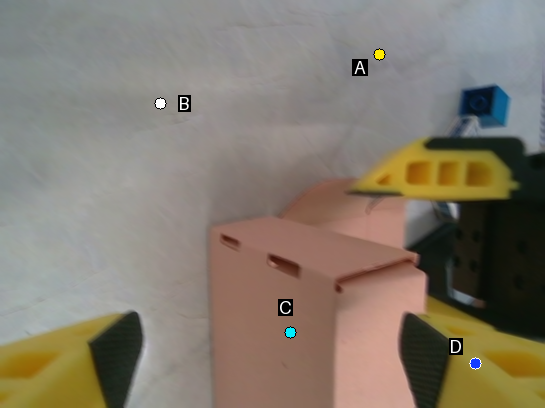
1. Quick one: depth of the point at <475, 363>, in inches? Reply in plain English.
The camera's distance to the point at <475, 363> comes out to 2.5 in.
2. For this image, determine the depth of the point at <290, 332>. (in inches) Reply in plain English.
The point at <290, 332> sits 4.9 in from the camera.
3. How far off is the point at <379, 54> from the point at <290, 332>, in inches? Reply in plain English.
From the point at <290, 332> to the point at <379, 54> it is 9.1 in.
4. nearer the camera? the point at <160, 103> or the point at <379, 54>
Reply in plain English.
Comparing the point at <160, 103> with the point at <379, 54>, the nearer to the camera is the point at <160, 103>.
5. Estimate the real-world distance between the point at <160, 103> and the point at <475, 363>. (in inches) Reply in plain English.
Straight-line distance, the point at <160, 103> to the point at <475, 363>: 6.2 in.
